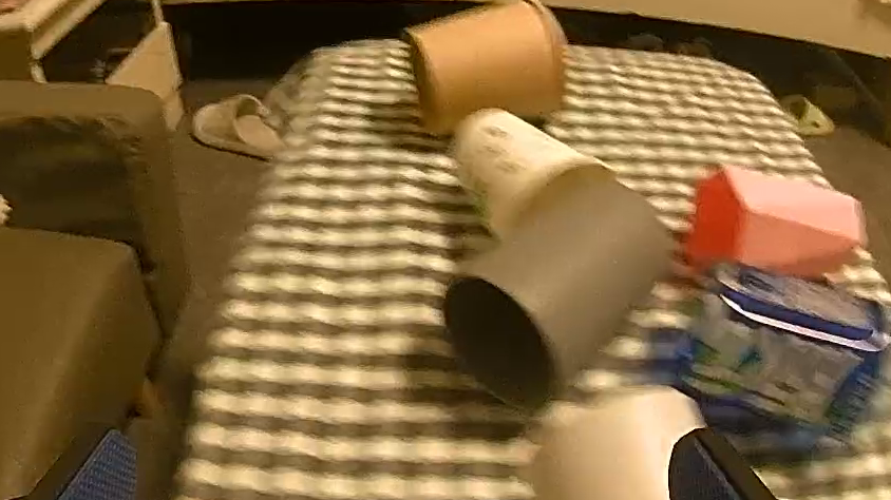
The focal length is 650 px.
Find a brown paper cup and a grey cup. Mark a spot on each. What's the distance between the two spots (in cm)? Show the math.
Brown paper cup: pixel (489, 63), depth ≈ 39.3 cm
Grey cup: pixel (557, 295), depth ≈ 25.4 cm
Difference across the image ≈ 13.4 cm
Depth difference = 39.3 - 25.4 = 13.9 cm
Total distance = √(difference across the image² + depth difference²) = √(13.4² + 13.9²) = 19.3 cm
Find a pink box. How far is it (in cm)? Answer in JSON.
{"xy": [779, 222], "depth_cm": 29.7}
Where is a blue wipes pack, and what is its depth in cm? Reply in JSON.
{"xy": [784, 348], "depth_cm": 23.4}
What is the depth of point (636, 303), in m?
0.285
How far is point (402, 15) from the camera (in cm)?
160.4
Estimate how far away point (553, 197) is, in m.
0.299
